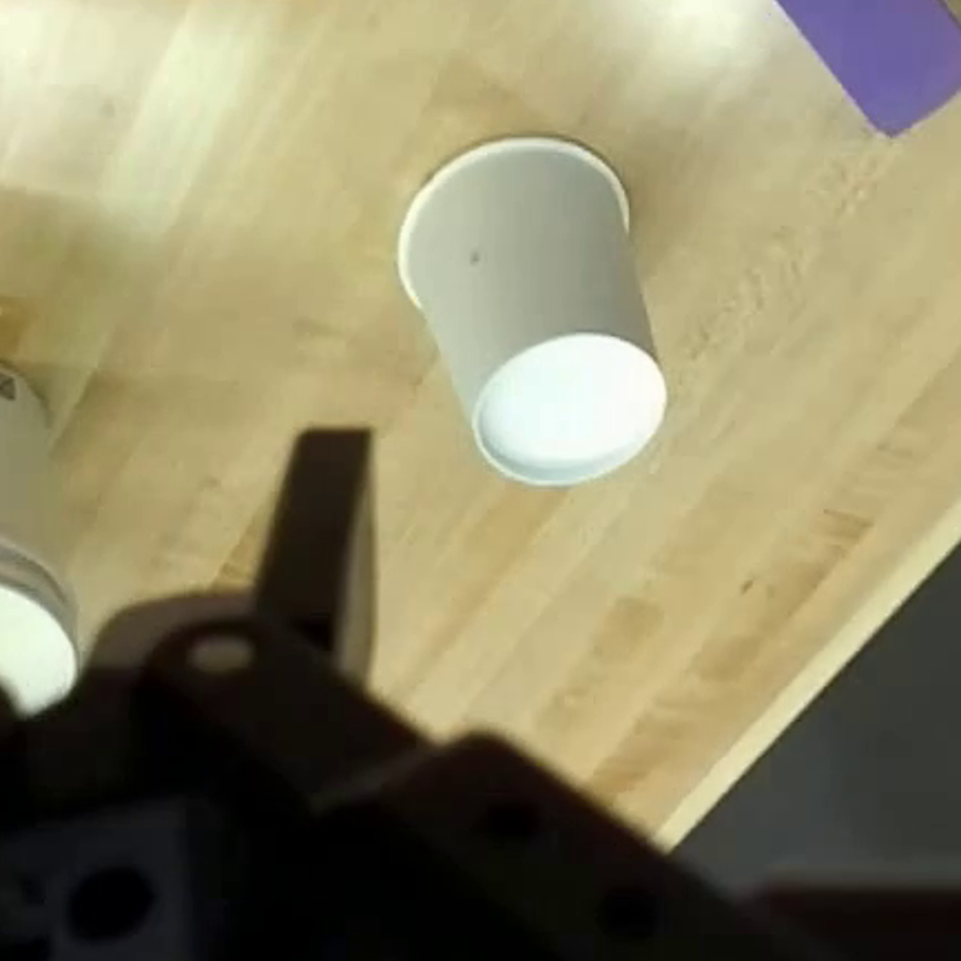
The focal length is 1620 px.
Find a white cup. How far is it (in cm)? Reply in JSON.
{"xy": [517, 266], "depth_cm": 48.2}
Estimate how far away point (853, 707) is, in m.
2.32
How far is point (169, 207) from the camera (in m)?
0.51
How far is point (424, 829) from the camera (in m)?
0.09
